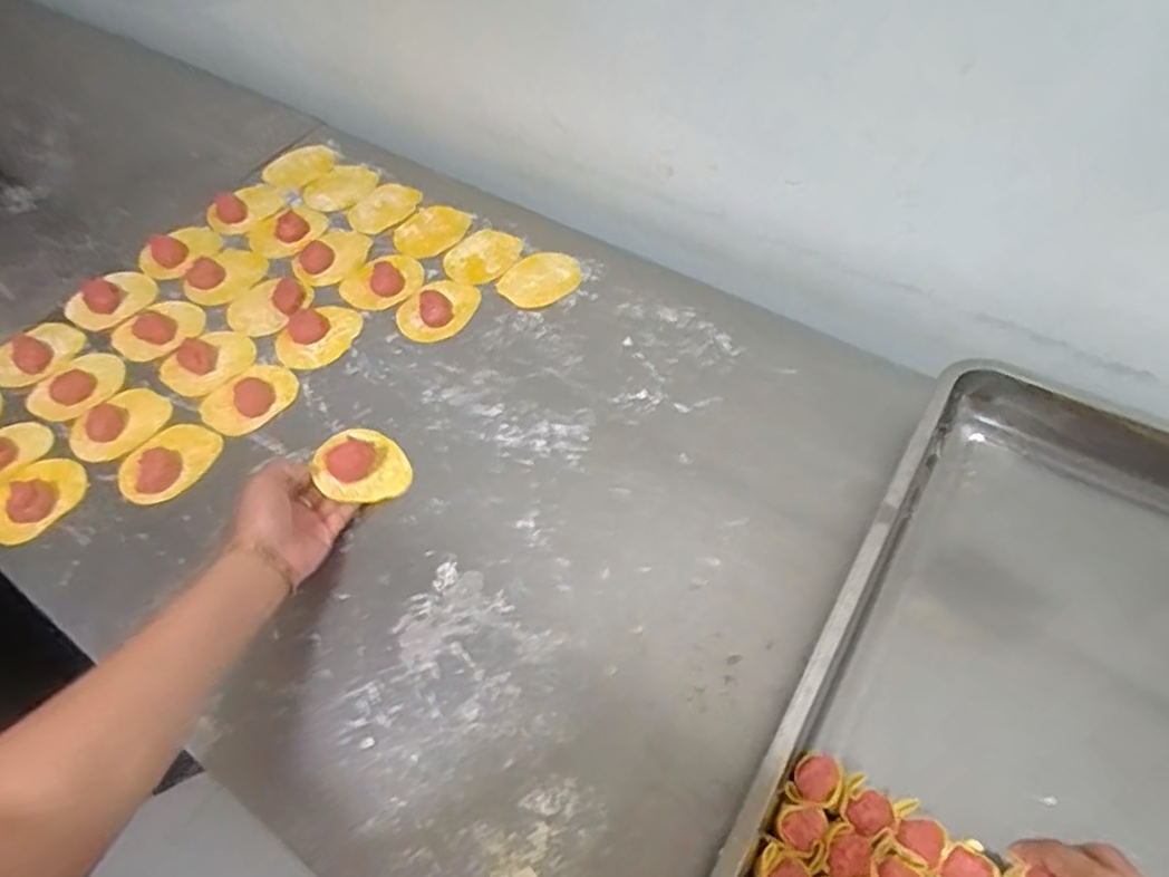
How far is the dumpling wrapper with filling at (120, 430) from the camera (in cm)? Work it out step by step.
Edge pixels: (71, 450), (168, 399)
Real size ~ 10.5 cm
Apparent size = sqrt((168 - 71)**2 + (450 - 399)**2) = 110 px
Focal length ~ 720 px
Depth = focal length * real size / apparent size = 720 * 10.5 / 110 = 68.7 cm
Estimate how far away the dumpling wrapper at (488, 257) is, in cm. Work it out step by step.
Edge pixels: (453, 280), (511, 235)
Real size ~ 8.1 cm
Apparent size = sqrt((511 - 453)**2 + (280 - 235)**2) = 73 px
Depth = focal length * real size / apparent size = 720 * 8.1 / 73 = 79.9 cm
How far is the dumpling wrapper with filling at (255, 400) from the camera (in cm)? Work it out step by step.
Edge pixels: (209, 427), (292, 372)
Real size ~ 9.7 cm
Apparent size = sqrt((292 - 209)**2 + (427 - 372)**2) = 100 px
Depth = focal length * real size / apparent size = 720 * 9.7 / 100 = 69.8 cm
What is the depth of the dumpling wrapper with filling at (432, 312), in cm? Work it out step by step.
Edge pixels: (408, 339), (475, 287)
Real size ~ 8.9 cm
Apparent size = sqrt((475 - 408)**2 + (339 - 287)**2) = 85 px
Depth = focal length * real size / apparent size = 720 * 8.9 / 85 = 75.4 cm
